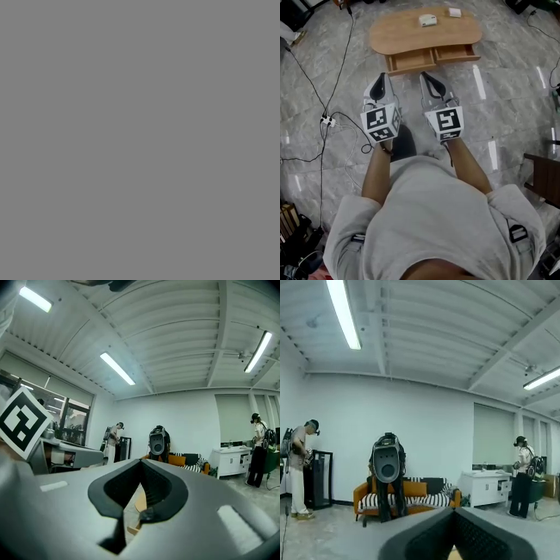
Depth estimate for the white cabinet seen at [486, 486], please. In meters, please. Roughly is fine.
2.0
Depth estimate for the orange sofa seen at [408, 494], please. In meters, please. Roughly is fine.
1.9
Depth estimate for the surface at [534, 443], please. In meters, please. Roughly is fine.
3.1
Depth estimate for the surface at [502, 342], please. In meters, please. Roughly is fine.
1.6
Depth estimate for the surface at [428, 434], please. In meters, please. Roughly is fine.
2.6
Depth estimate for the surface at [403, 375], please. In meters, please. Roughly is fine.
2.7
Is the distance from the camera to the surface at [512, 345] smaller than the distance from the camera to the surface at [389, 361]?
Yes
Camera distance of the surface at [545, 445]? In meters, please. Roughly is fine.
3.1
